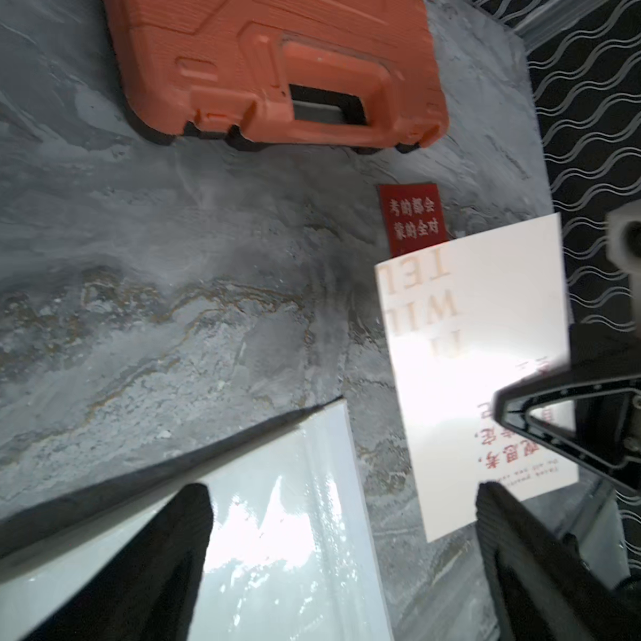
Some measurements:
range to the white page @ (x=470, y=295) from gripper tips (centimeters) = 11.1
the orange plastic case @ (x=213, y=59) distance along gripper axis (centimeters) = 16.9
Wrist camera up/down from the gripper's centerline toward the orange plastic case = up
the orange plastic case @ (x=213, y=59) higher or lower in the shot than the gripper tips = higher
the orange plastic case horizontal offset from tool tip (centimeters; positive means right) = -7.3
